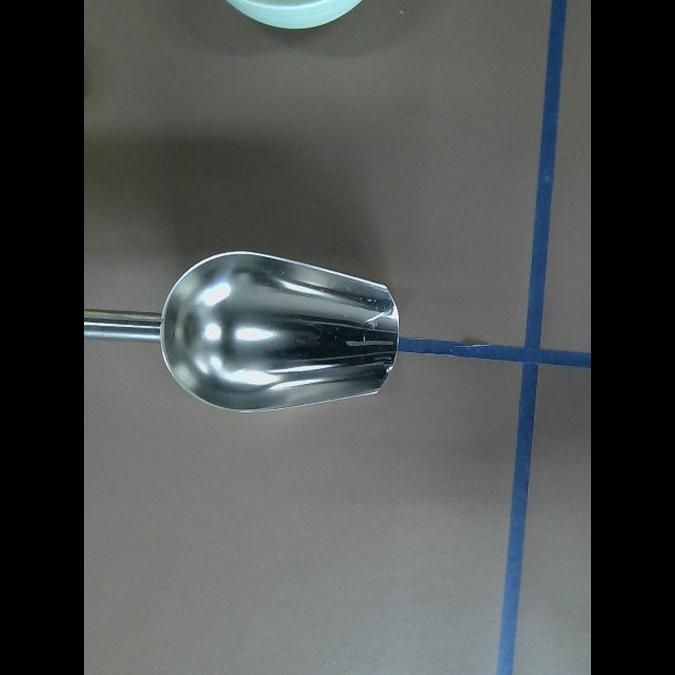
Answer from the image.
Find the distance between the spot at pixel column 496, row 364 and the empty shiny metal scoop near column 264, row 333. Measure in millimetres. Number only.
156
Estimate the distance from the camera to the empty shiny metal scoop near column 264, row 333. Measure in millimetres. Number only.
310
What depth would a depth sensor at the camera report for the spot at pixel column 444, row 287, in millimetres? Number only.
331
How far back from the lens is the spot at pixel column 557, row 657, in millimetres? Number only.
329
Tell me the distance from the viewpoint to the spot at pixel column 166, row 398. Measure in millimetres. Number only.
341
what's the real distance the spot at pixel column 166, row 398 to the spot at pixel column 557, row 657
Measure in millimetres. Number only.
321
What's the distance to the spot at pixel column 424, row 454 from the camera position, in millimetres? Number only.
332
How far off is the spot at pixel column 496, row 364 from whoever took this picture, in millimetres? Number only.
329
